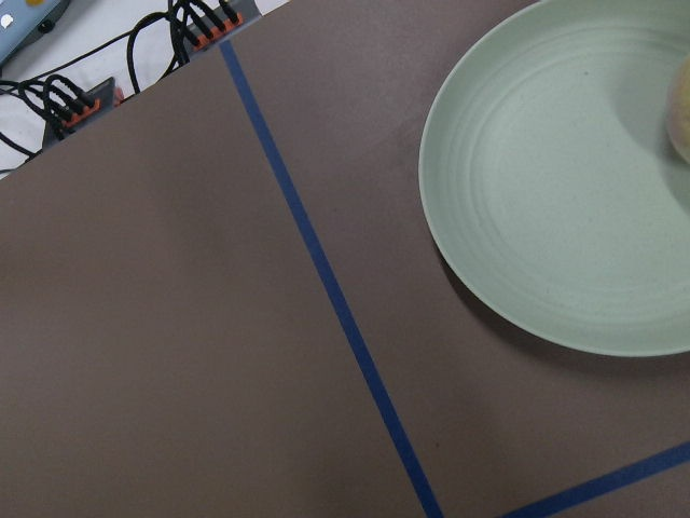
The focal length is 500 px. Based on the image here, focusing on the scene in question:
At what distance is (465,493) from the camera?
1.026 feet

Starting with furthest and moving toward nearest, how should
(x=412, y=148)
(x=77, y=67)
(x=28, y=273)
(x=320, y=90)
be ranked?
(x=77, y=67) > (x=28, y=273) > (x=320, y=90) > (x=412, y=148)

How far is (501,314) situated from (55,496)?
0.363m

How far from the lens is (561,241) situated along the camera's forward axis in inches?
12.26

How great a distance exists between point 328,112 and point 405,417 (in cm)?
22.3

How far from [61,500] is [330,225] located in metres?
0.297

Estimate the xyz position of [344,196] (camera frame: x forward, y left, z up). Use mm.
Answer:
(359, 1, 43)

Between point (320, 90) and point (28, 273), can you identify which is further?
point (28, 273)

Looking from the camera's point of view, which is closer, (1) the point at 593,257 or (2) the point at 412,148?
(1) the point at 593,257

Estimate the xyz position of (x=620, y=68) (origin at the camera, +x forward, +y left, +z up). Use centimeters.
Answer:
(31.7, -17.6, 12.1)

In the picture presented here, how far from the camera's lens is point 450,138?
32.6cm

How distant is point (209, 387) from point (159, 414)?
0.046 m

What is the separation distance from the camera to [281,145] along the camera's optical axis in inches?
14.82

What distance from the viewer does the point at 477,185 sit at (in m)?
0.326

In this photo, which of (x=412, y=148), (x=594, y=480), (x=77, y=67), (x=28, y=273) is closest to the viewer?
(x=594, y=480)

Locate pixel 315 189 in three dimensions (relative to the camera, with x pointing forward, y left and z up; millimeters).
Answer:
(365, 22, 50)

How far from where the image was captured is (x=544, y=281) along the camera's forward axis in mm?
308

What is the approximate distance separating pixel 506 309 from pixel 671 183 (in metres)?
0.128

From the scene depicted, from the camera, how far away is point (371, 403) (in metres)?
0.334

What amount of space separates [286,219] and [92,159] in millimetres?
185

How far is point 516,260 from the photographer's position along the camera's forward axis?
12.34 inches

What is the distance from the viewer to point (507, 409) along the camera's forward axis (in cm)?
31.3

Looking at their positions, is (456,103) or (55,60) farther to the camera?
(55,60)
